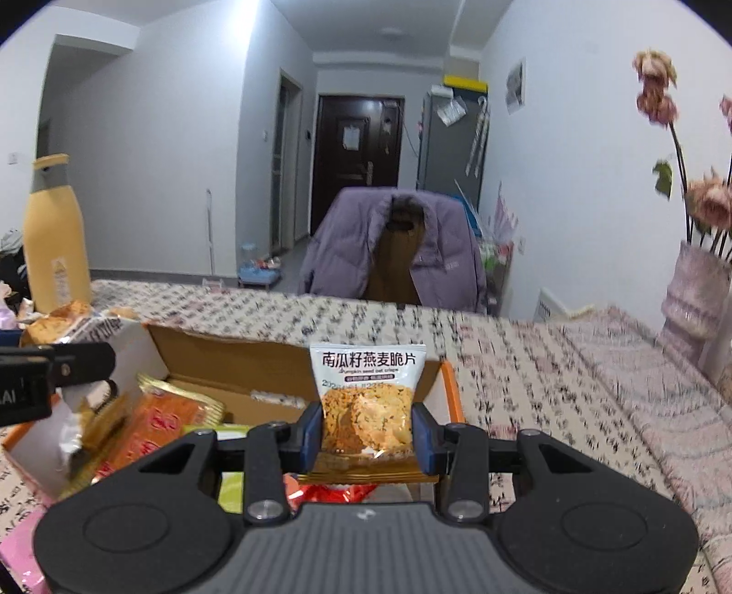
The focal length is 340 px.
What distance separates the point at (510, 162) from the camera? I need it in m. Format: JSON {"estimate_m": 1.86}
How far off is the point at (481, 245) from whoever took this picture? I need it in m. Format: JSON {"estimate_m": 1.83}
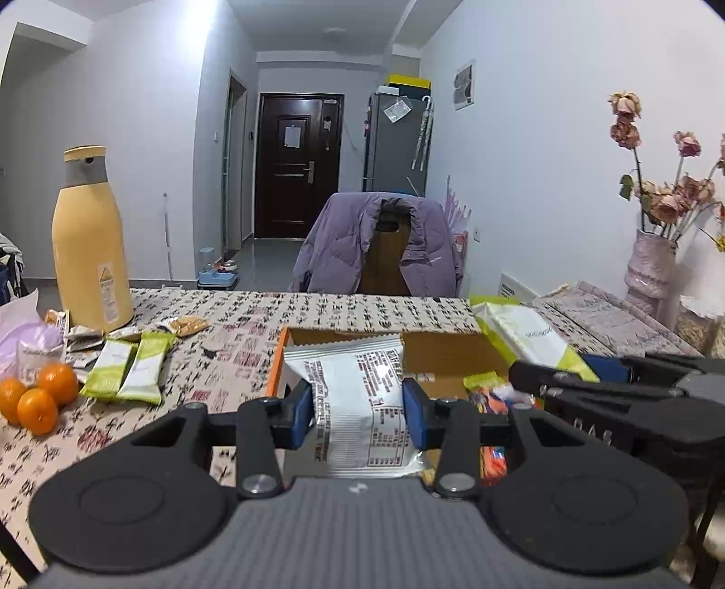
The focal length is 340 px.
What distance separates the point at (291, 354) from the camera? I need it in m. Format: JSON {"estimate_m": 0.15}
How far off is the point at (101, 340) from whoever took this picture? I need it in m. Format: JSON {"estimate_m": 0.39}
